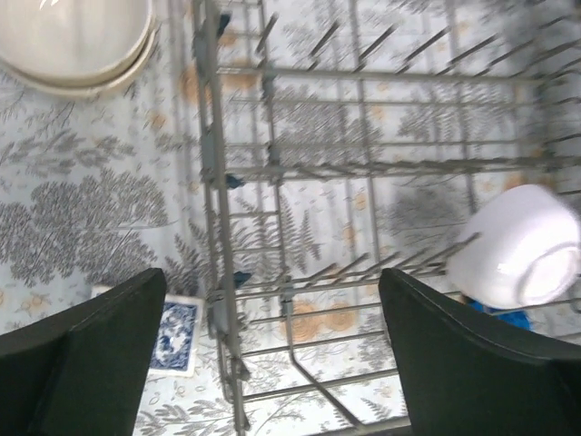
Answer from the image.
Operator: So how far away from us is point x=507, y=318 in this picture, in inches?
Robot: 15.3 in
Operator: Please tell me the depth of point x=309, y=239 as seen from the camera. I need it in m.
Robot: 0.376 m
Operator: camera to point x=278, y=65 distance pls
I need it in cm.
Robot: 37.9 cm
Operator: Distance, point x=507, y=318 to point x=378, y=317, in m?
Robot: 0.128 m
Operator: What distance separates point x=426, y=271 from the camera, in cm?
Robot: 40.9 cm
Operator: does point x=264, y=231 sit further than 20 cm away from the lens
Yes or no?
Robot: Yes
